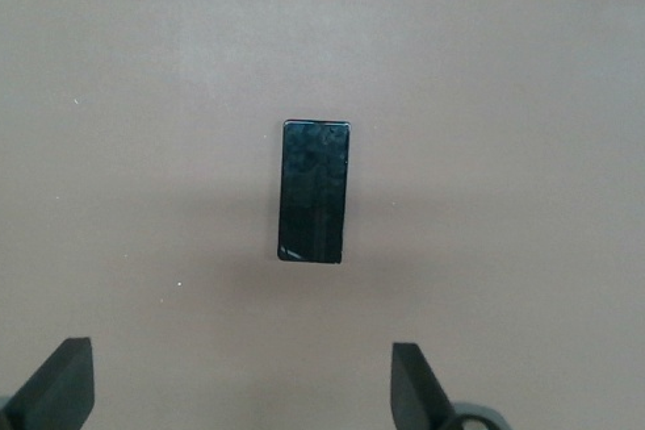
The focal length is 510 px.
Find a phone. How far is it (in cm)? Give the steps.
Position in the image: (313, 176)
Edge pixels: (310, 260), (317, 121)
Size in the image = √((317 - 310)² + (260 - 121)²) = 139 px
True size ≈ 15.6 cm
Distance from the camera = focal length × true size / size in the image = 510 × 15.6 / 139 = 57.2 cm
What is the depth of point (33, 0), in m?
0.54
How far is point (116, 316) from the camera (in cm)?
58.9
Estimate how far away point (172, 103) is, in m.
0.56
